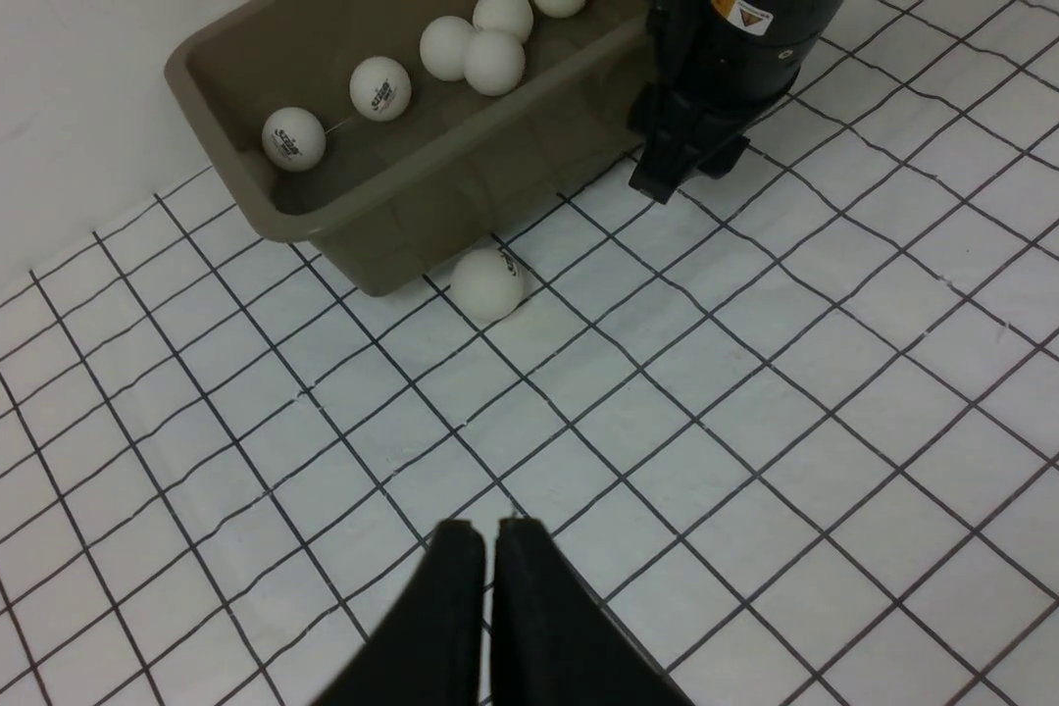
(1) For the logo-printed table tennis ball at (378, 79), is its width over 6.2 centimetres?
Solution: Nope.
(2) What depth does the camera see the logo-printed table tennis ball at (378, 79) at?
Solution: 54.5 centimetres.
